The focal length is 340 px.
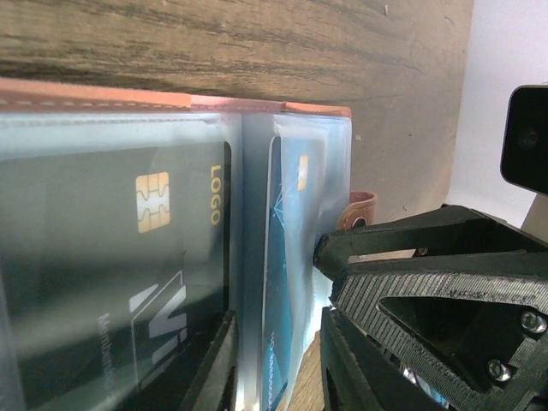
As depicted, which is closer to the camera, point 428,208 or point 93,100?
point 93,100

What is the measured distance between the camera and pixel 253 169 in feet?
0.31

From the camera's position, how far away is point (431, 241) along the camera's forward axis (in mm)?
145

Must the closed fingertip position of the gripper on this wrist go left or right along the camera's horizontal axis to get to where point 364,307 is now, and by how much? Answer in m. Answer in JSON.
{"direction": "right", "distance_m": 0.028}

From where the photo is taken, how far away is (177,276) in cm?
7.5

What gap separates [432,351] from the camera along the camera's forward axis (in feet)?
0.38

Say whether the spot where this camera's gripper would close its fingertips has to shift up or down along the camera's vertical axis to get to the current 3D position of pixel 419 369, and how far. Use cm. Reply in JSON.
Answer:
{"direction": "down", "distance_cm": 2.2}

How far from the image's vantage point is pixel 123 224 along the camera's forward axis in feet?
0.20

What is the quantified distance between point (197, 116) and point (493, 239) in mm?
138

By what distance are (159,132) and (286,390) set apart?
0.10 m

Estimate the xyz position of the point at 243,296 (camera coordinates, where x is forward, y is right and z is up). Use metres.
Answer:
(0.101, -0.010, -0.027)

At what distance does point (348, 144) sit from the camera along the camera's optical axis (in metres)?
0.15

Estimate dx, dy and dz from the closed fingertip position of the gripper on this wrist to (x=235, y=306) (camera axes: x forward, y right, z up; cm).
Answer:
(0.2, -1.3, 0.6)

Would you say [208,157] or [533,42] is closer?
[208,157]

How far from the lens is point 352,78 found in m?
0.17

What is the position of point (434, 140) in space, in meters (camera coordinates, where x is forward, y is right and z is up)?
(0.390, 0.183, 0.079)

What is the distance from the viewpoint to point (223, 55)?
89mm

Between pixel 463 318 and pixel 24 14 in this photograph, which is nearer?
pixel 24 14

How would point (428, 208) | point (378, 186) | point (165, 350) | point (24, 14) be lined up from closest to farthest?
point (24, 14), point (165, 350), point (378, 186), point (428, 208)

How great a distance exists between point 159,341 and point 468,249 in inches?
5.39

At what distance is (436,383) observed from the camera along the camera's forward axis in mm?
116

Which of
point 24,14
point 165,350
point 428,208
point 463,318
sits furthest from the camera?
point 428,208

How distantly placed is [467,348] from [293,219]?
0.08 m

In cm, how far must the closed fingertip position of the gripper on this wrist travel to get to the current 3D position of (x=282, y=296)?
1.6

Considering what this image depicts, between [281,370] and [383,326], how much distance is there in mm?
38

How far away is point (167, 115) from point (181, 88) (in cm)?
1.5

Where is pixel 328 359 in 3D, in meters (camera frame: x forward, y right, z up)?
(0.087, 0.013, -0.039)
